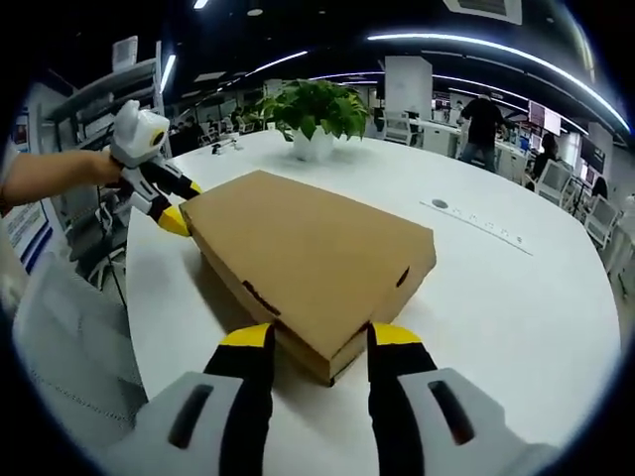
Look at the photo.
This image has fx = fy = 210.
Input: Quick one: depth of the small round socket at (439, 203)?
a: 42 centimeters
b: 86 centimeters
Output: a
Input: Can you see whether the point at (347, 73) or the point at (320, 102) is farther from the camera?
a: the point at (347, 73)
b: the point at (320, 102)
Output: a
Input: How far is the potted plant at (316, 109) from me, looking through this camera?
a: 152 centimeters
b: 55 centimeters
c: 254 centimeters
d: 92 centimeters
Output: b
